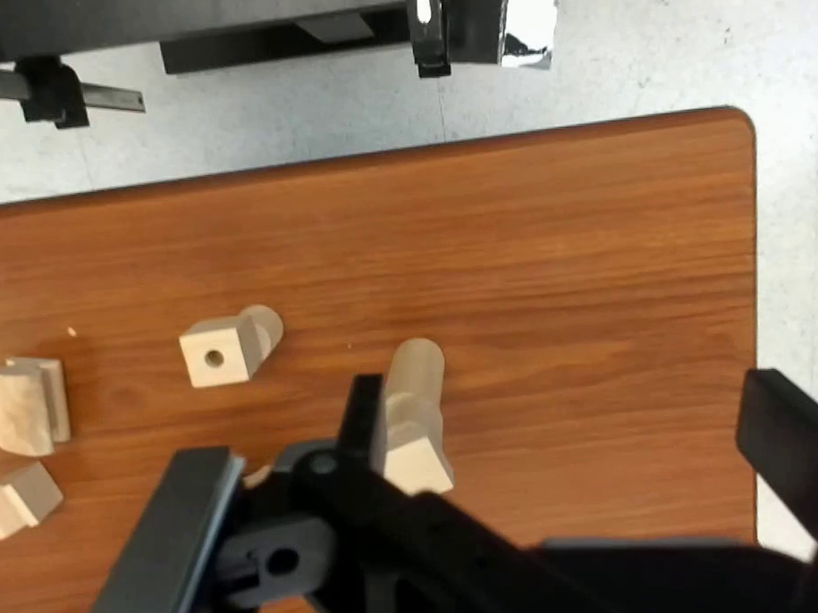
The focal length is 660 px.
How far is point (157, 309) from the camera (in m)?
0.40
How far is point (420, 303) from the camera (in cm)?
39.2
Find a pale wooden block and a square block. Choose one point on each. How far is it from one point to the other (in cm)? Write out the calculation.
Pale wooden block: at (15, 382), depth ≈ 37.6 cm
Square block: at (223, 351), depth ≈ 33.9 cm
Gap in the image plane ≈ 13.4 cm
Depth gap = 37.6 − 33.9 = 3.7 cm
Total distance = √(gap in the image plane² + depth gap²) = √(13.4² + 3.7²) = 13.9 cm
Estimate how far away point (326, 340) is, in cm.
39.9
